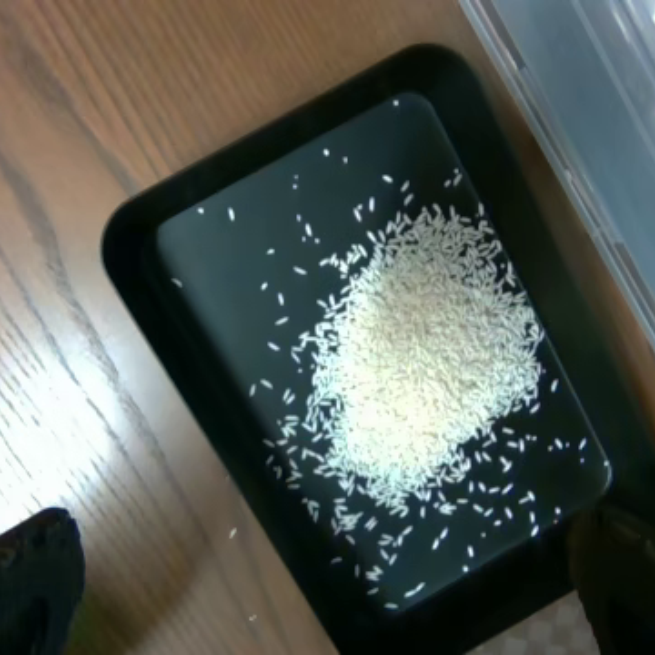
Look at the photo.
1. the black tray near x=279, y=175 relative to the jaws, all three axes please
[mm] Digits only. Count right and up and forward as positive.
-22, 10, 229
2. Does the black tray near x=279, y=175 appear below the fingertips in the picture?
no
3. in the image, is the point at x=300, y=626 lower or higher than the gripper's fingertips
lower
